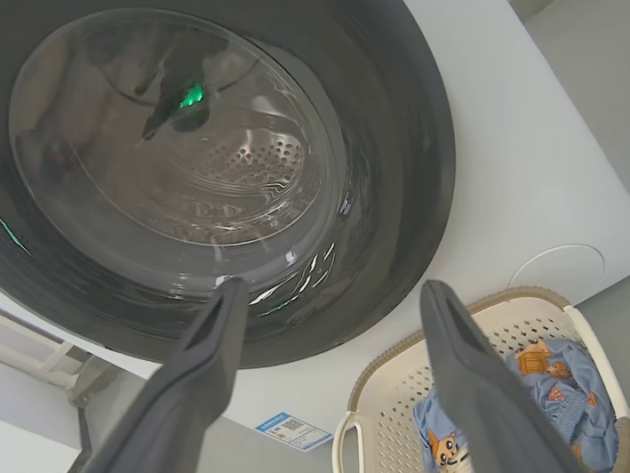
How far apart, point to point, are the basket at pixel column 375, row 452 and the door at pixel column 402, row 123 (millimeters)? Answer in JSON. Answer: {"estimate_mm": 395}
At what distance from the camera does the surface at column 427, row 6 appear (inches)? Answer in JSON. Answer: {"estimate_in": 13.2}
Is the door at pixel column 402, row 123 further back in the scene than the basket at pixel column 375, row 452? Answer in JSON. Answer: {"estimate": false}
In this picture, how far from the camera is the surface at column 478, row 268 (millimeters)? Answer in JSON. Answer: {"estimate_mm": 486}
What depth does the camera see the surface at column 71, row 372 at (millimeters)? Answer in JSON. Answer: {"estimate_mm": 1857}
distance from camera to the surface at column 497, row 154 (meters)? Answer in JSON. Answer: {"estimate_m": 0.406}
